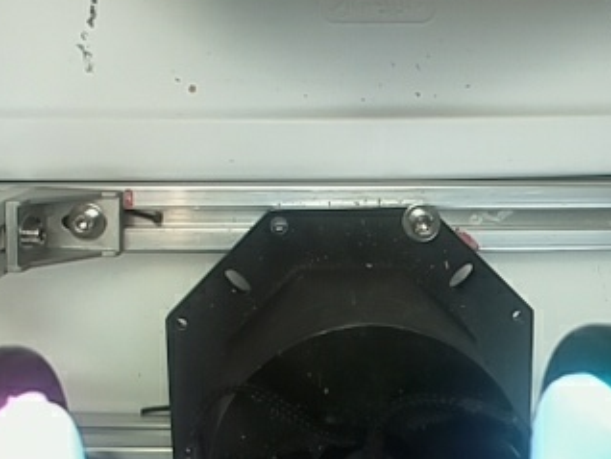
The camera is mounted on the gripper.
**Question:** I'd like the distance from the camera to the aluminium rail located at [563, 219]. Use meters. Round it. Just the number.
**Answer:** 0.27

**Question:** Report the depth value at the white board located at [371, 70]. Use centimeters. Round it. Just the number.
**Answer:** 26

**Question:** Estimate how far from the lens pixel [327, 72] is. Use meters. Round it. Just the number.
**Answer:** 0.26

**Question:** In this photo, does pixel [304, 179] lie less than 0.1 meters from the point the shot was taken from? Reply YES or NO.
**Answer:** NO.

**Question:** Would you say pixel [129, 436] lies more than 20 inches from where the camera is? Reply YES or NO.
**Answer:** NO.

